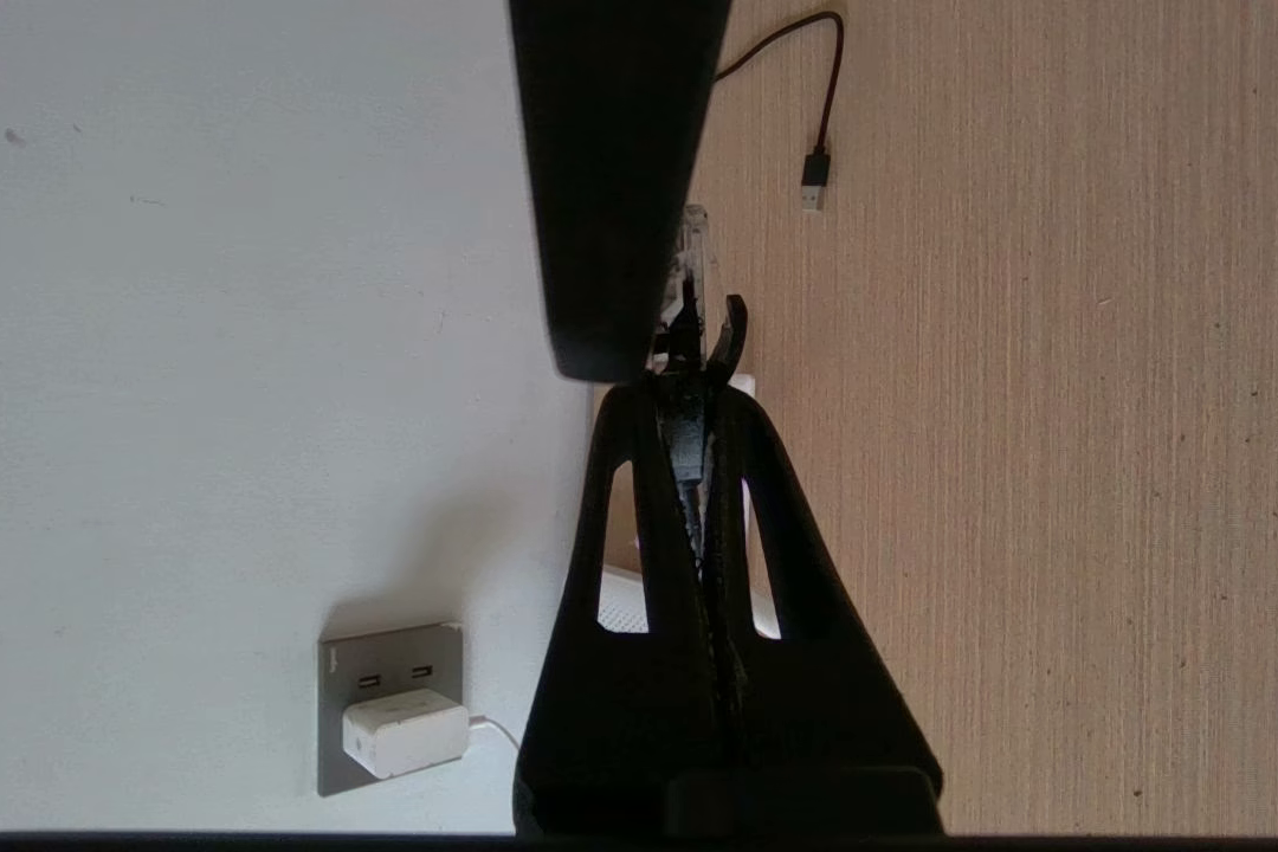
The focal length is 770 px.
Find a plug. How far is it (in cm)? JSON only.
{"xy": [815, 167], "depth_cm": 38.3}
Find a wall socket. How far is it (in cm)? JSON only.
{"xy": [383, 664], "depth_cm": 43.3}
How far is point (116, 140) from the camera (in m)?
0.363
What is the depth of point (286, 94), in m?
0.410
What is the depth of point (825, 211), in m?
0.387
